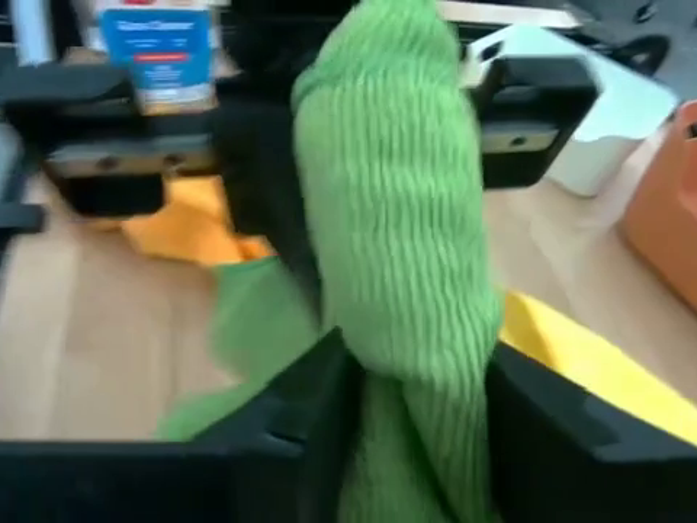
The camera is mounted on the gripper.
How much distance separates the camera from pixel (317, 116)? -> 87 millimeters.
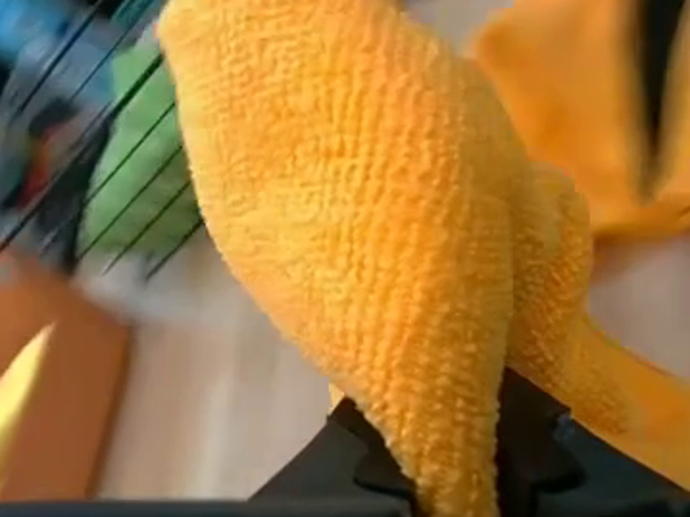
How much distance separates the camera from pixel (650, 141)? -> 188 millimeters.
